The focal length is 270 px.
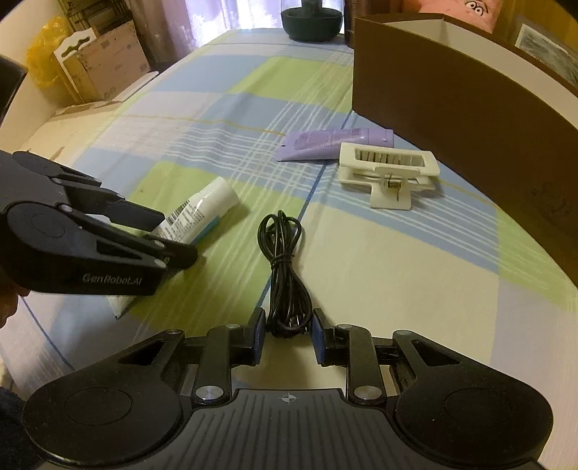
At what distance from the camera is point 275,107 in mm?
295

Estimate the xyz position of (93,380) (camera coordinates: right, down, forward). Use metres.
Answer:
(-0.051, 0.034, 0.051)

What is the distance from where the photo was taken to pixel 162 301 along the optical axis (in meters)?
0.18

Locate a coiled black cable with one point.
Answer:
[285,268]

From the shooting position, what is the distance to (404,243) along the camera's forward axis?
0.628ft

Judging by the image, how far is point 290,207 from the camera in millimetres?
218

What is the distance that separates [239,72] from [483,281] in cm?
42.6

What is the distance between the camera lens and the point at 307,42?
0.42m

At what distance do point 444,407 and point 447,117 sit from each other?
235 millimetres

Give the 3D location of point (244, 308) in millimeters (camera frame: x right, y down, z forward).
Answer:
(-29, 39, 179)

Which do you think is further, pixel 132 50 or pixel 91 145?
pixel 132 50

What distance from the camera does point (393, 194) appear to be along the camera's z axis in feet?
0.66

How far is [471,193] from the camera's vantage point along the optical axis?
0.21 meters

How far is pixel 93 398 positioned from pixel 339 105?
0.34m

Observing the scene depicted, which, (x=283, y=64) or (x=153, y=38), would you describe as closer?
(x=283, y=64)

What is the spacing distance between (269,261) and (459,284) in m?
0.14

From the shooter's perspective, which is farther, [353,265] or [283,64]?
[283,64]

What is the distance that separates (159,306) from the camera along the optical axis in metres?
0.18
